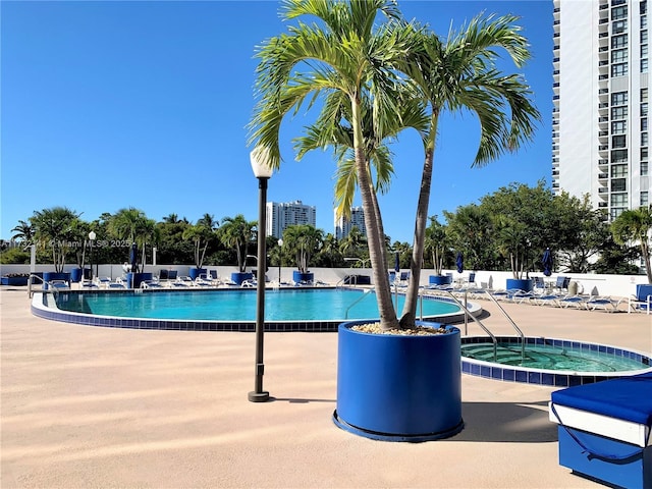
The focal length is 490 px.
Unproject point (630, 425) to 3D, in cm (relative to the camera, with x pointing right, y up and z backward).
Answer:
(172, -102, -279)

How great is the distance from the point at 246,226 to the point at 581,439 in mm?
28969

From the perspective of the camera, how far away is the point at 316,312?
14961 mm

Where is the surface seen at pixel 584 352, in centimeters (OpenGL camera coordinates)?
(412, -173, -788)

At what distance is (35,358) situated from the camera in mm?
6840

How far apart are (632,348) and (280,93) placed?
692 centimetres

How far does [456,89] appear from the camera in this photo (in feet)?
14.3

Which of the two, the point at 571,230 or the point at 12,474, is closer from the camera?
the point at 12,474

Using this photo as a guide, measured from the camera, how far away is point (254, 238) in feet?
113

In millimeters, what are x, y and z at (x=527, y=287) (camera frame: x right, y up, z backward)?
(7820, -1683, -19172)

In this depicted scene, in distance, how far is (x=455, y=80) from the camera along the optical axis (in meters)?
4.31

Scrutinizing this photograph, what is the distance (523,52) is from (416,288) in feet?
8.10

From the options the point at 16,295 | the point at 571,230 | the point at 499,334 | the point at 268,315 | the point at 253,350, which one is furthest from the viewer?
the point at 571,230

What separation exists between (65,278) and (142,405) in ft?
67.2

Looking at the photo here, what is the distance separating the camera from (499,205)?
38.6m

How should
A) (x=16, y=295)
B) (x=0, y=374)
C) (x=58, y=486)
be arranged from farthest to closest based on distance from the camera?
(x=16, y=295) → (x=0, y=374) → (x=58, y=486)

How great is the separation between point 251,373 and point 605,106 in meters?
66.0

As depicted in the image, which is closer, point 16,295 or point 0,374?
point 0,374

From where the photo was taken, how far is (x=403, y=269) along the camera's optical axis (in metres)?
35.2

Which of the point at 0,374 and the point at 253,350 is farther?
the point at 253,350

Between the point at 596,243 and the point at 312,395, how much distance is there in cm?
3753

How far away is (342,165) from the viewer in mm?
5844

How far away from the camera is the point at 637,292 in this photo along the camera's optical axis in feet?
50.0
